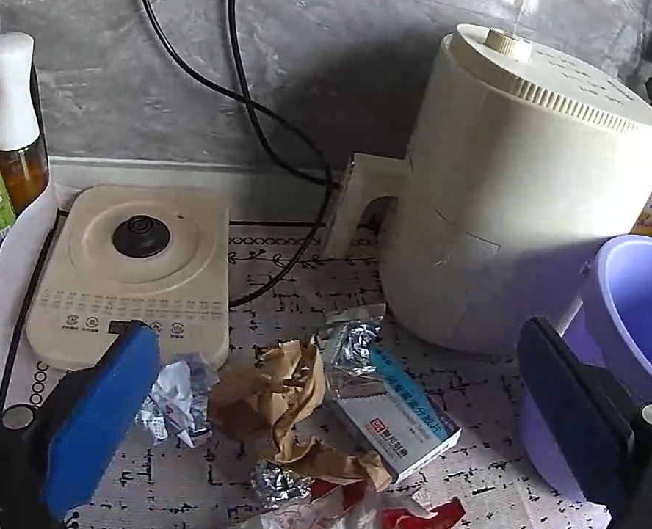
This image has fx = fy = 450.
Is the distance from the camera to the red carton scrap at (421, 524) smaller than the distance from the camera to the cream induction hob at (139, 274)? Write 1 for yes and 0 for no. 1
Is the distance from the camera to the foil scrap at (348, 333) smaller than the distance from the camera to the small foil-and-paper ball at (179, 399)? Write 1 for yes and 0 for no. 0
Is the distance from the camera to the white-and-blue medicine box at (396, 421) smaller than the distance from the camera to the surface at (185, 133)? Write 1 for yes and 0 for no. 1
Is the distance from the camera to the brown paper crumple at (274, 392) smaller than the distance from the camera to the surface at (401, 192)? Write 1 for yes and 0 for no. 1
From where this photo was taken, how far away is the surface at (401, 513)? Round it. 28 centimeters.
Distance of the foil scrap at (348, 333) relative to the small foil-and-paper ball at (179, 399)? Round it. 14 centimeters.
